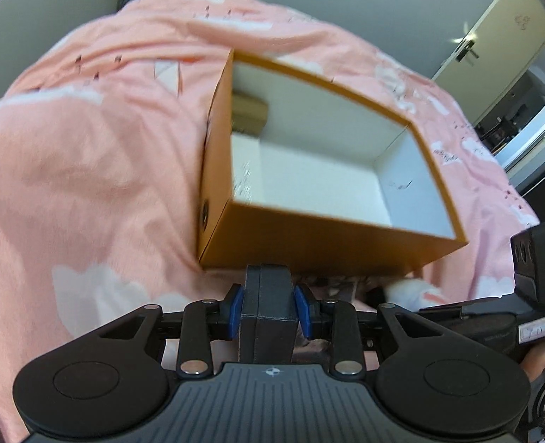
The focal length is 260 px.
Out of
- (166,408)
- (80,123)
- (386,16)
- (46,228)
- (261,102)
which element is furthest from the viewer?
(386,16)

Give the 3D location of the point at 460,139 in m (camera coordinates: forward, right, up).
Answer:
(0.822, 0.755, 0.337)

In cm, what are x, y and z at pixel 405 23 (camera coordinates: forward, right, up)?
(139.8, 102.2, 153.0)

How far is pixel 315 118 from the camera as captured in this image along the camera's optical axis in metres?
0.35

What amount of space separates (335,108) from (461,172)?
54.2 centimetres

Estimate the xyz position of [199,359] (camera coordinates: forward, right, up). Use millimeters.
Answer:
(63, -20, -38)

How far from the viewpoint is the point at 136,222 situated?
19.8 centimetres

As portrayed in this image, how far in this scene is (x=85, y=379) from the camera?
4.4 cm

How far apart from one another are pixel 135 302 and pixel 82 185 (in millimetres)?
97

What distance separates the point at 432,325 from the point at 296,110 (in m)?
0.33

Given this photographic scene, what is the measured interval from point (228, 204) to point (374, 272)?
0.727ft

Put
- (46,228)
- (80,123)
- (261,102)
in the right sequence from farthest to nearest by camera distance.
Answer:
(261,102), (80,123), (46,228)

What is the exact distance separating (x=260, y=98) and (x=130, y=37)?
0.882ft

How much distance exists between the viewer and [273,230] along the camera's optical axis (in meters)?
0.18

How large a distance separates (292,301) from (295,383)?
80mm

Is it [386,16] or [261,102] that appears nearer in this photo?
[261,102]

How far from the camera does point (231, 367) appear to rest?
0.197ft

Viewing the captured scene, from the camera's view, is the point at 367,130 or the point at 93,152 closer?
the point at 93,152

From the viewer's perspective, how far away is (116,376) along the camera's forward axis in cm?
4.8

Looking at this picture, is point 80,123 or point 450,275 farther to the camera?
point 450,275

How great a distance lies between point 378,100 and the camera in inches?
20.85

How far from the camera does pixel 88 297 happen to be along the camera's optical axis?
142 millimetres

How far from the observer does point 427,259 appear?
0.28 meters
